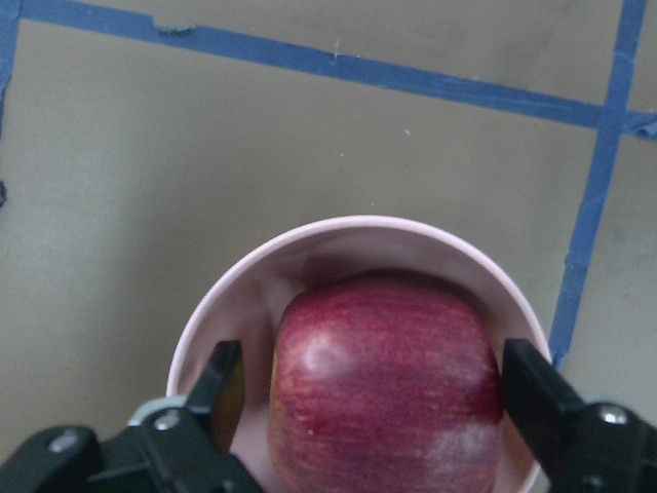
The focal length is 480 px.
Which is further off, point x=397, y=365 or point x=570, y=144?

point x=570, y=144

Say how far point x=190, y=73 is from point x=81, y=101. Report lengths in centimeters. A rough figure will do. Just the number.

4

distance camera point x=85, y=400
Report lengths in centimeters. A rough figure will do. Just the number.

20

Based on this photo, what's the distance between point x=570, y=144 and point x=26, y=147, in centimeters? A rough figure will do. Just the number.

22

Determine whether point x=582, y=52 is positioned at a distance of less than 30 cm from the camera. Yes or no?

yes

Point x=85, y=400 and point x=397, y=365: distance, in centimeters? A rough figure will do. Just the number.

14

